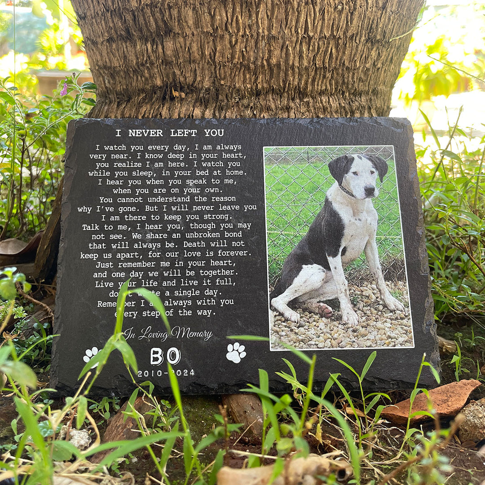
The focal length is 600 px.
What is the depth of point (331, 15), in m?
0.499
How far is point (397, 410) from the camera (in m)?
0.455
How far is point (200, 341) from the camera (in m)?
0.463
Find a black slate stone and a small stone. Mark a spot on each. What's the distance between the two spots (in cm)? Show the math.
Black slate stone: at (231, 286), depth ≈ 47.1 cm
Small stone: at (440, 401), depth ≈ 45.7 cm
Difference in the image plane ≈ 18.1 cm
Depth difference = 47.1 - 45.7 = 1.4 cm
Total distance = √(difference in the image plane² + depth difference²) = √(18.1² + 1.4²) = 18.2 cm
